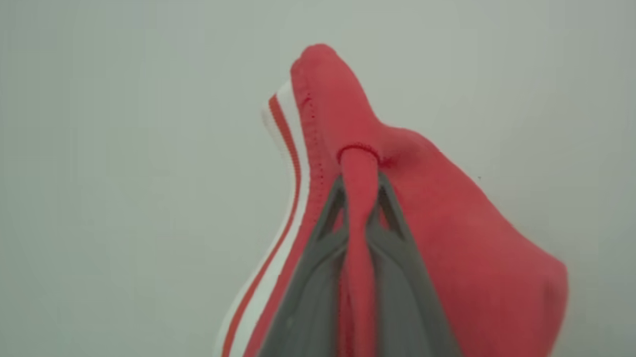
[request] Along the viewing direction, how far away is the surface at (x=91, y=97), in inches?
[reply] Somewhere near 17.9 inches.
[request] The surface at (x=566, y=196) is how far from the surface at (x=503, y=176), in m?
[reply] Roughly 0.089 meters in a straight line.
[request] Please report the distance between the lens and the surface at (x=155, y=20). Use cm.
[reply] Its depth is about 43.1 centimeters.
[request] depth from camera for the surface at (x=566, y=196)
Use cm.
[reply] Maybe 43.8 centimeters.
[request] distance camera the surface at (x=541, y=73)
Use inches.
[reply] I'd say 16.1 inches.
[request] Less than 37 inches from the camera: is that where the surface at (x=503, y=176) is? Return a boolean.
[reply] true
